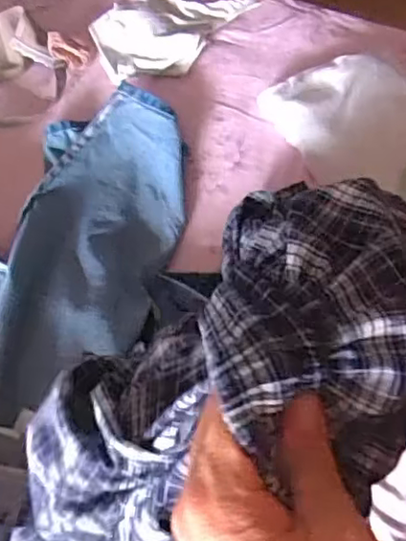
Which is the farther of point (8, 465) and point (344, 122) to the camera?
point (344, 122)

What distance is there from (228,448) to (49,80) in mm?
752

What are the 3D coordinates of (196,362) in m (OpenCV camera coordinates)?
(-0.003, 0.048, 0.353)

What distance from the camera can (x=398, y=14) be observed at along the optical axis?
5.680ft

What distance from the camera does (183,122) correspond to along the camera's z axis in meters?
0.82

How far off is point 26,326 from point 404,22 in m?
1.57

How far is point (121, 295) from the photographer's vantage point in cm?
71.0

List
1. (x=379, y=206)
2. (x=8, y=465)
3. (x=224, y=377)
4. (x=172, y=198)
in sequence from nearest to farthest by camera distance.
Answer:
(x=224, y=377)
(x=379, y=206)
(x=8, y=465)
(x=172, y=198)

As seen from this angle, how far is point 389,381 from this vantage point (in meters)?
0.25

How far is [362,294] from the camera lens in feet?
0.88

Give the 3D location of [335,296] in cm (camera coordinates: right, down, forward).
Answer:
(5.6, 1.0, 26.8)

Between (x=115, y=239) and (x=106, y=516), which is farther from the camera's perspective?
(x=115, y=239)

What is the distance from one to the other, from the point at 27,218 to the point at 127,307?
0.16 m

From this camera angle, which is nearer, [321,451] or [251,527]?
[251,527]

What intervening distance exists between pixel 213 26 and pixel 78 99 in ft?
0.76

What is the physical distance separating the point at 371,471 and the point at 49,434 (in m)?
0.20

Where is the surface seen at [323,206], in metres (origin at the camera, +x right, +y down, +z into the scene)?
(0.061, -0.033, 0.313)

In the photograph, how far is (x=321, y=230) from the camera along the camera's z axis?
0.997 feet

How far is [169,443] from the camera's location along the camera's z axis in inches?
12.33

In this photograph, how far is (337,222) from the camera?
1.005 feet

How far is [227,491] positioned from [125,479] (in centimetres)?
13.3

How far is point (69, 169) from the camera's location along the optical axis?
30.49 inches

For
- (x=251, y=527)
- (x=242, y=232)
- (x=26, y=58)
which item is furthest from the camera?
(x=26, y=58)
